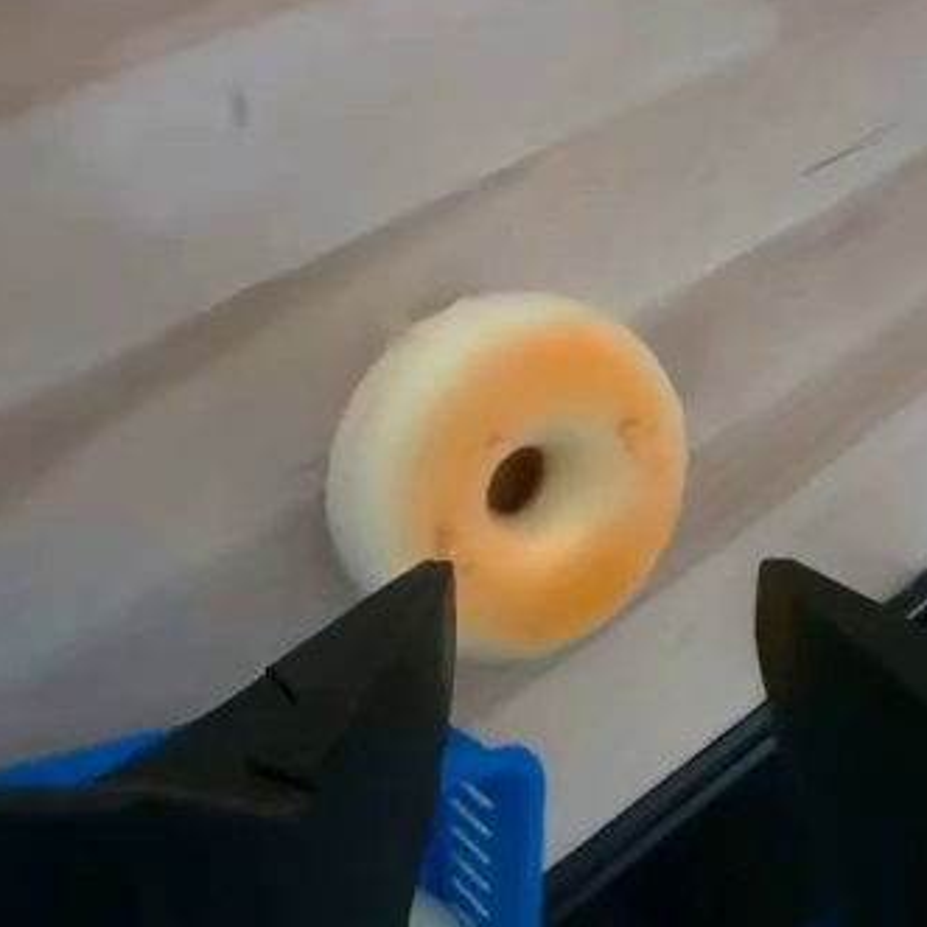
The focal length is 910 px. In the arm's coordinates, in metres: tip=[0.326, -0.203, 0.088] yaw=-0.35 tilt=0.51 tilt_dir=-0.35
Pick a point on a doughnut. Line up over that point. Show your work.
Doughnut: pixel (508, 443)
Where the gripper would land: (380, 409)
Error right in the image ≈ 0.022 m
Error up in the image ≈ -0.009 m
Image right, in the arm's axes = (cos(yaw), sin(yaw)) = (cos(-0.35), sin(-0.35)) = (0.939, -0.343)
Image up, in the arm's axes = (-sin(yaw), cos(yaw)) = (0.343, 0.939)
Move = error right × image right + error up × image up = 0.022 × (0.939, -0.343) + (-0.009) × (0.343, 0.939) = (0.018, -0.016) m
New position = tip + move = (0.326, -0.203) + (0.018, -0.016) = (0.344, -0.219) m
Distance to move = √(0.018² + (-0.016)²) = 0.024 m
Lined up already (within 0.02 m)? 0.024 ≥ 0.02, so no
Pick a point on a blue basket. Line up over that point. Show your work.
Blue basket: pixel (483, 855)
Where the gripper would land: (380, 409)
Error right in the image ≈ 0.002 m
Error up in the image ≈ -0.081 m
Image right, in the arm's axes = (cos(yaw), sin(yaw)) = (cos(-0.35), sin(-0.35)) = (0.939, -0.343)
Image up, in the arm's axes = (-sin(yaw), cos(yaw)) = (0.343, 0.939)
Move = error right × image right + error up × image up = 0.002 × (0.939, -0.343) + (-0.081) × (0.343, 0.939) = (-0.026, -0.077) m
New position = tip + move = (0.326, -0.203) + (-0.026, -0.077) = (0.300, -0.280) m
Distance to move = √((-0.026)² + (-0.077)²) = 0.081 m
Lined up already (within 0.02 m)? 0.081 ≥ 0.02, so no
